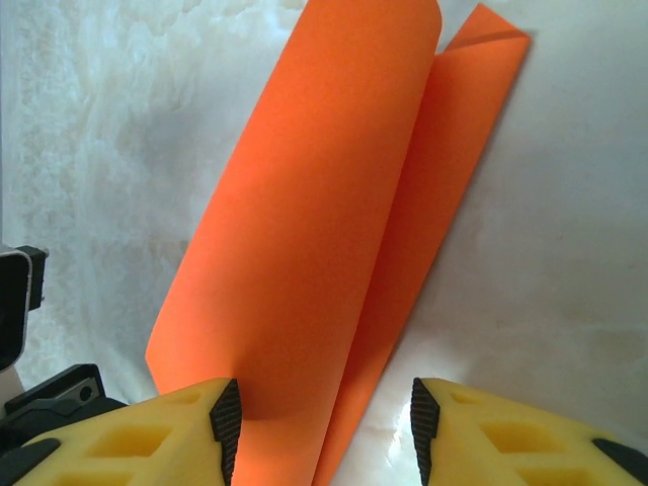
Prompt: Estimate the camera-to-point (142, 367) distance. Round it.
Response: 23 centimeters.

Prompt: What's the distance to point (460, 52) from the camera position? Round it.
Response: 9 centimeters.

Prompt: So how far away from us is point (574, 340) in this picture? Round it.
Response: 8 centimeters.

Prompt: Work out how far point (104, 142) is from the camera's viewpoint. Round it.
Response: 26 centimeters.

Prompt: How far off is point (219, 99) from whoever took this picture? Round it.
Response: 17 centimeters.

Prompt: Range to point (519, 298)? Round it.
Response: 9 centimeters.

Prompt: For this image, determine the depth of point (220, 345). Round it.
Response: 9 centimeters.

